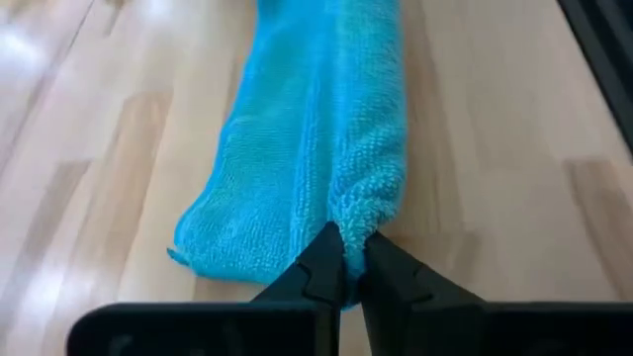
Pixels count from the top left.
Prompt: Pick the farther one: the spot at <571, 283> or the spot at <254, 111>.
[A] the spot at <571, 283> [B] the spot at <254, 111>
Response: [B] the spot at <254, 111>

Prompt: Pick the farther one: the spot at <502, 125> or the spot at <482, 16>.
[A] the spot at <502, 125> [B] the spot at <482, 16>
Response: [B] the spot at <482, 16>

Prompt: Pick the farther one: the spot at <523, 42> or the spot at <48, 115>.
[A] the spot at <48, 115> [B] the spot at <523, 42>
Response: [A] the spot at <48, 115>

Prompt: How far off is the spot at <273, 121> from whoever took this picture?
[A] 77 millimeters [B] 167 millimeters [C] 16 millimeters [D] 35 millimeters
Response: [B] 167 millimeters

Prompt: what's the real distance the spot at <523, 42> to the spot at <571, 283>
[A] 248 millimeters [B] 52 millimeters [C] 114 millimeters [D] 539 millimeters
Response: [C] 114 millimeters

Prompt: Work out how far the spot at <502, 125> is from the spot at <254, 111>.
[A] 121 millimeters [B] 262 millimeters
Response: [A] 121 millimeters

